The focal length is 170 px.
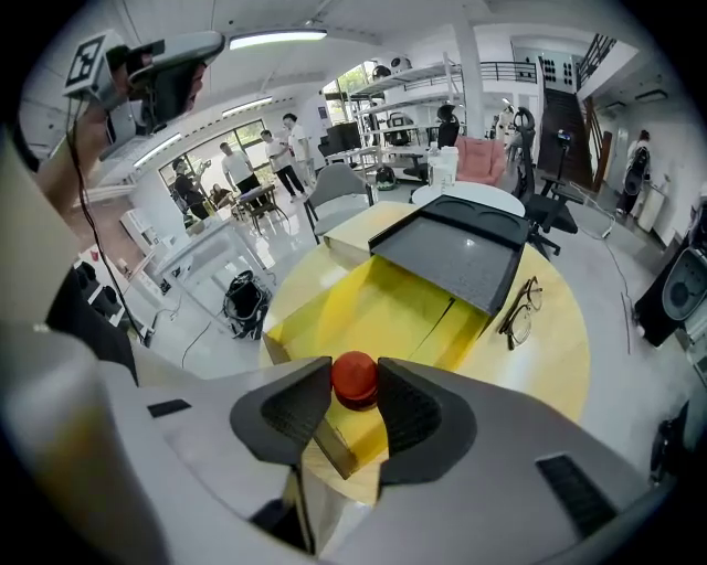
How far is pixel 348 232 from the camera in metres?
0.374

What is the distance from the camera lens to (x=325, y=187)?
49.50 inches

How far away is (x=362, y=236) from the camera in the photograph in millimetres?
349

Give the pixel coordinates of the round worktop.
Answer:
[552, 360]

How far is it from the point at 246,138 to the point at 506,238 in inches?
272.60

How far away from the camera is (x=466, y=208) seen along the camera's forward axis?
11.53 inches

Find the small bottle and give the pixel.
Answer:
(356, 376)

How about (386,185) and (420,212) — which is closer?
(420,212)

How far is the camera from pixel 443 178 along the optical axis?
0.507 m

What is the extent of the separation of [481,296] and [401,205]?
0.329m

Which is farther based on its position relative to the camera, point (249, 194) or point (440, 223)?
point (249, 194)

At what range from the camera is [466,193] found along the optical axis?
66.6cm

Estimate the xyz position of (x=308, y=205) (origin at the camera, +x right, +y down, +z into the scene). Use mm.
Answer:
(-345, -560, 1201)

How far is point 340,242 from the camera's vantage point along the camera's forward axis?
360 mm

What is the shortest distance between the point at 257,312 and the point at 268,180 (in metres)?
5.986

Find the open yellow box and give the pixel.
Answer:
[369, 308]

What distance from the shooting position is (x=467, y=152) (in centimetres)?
156.8

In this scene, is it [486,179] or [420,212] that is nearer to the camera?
[420,212]

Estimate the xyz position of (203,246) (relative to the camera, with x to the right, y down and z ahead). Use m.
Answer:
(-0.893, -0.193, 0.794)

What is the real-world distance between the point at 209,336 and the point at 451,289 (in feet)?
6.455
